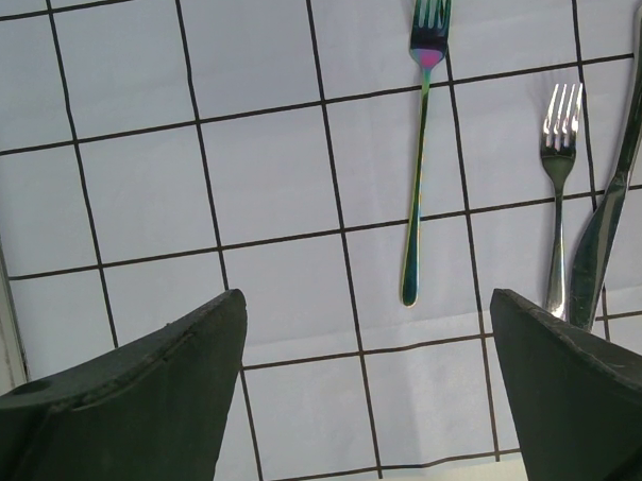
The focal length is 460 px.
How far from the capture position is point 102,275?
323mm

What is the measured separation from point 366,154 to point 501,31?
11.4 centimetres

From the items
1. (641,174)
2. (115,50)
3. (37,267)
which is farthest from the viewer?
(37,267)

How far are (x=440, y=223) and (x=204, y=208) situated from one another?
0.505 ft

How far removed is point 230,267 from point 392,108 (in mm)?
147

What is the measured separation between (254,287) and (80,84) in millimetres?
172

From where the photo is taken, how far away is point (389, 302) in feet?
0.978

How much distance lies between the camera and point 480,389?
295mm

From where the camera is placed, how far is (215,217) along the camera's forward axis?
1.012ft

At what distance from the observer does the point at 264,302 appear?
1.015ft

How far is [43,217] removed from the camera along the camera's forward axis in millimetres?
324

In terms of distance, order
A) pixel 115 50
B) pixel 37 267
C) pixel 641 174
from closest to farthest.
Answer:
pixel 641 174
pixel 115 50
pixel 37 267

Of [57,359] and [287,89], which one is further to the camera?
[57,359]

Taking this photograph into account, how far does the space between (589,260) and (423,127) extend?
0.451 ft

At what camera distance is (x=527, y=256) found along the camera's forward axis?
0.283 m

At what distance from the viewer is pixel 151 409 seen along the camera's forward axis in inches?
3.52

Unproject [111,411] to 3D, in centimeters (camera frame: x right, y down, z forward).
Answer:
(-3.3, 2.7, 7.6)

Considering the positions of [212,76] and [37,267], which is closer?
[212,76]

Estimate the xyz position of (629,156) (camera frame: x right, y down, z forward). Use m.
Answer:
(0.195, -0.053, 0.268)

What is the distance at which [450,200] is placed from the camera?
0.287m

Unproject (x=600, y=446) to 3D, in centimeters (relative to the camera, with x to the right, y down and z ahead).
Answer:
(4.8, 3.6, 7.3)

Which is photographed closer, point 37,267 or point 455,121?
point 455,121

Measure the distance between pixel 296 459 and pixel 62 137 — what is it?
265 mm
